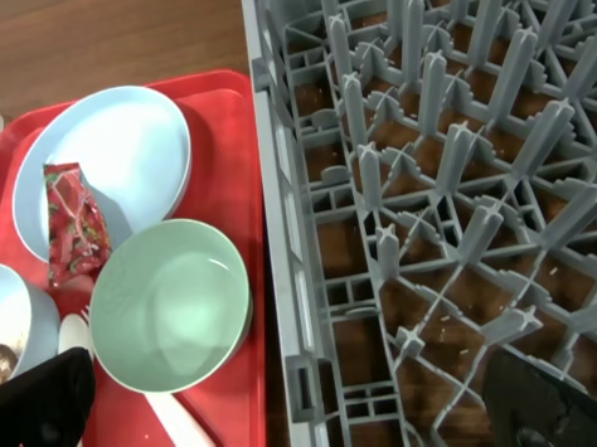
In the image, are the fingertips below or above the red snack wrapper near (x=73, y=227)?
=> The fingertips appear below the red snack wrapper near (x=73, y=227) in the image.
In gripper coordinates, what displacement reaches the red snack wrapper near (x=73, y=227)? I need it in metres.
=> It's 0.183m left, 0.077m down and 0.236m forward in the gripper's frame.
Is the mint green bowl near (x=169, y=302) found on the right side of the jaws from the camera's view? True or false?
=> False
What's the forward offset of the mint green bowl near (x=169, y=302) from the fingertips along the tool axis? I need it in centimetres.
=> 19.5cm ahead.
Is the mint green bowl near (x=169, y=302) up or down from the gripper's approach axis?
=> For pointing at the mint green bowl near (x=169, y=302), the required vertical shift in the gripper's own frame is down.
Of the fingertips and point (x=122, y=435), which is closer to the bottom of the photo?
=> Point (x=122, y=435) is closer to the bottom edge than the fingertips.
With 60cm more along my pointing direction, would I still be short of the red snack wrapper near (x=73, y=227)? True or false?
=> False
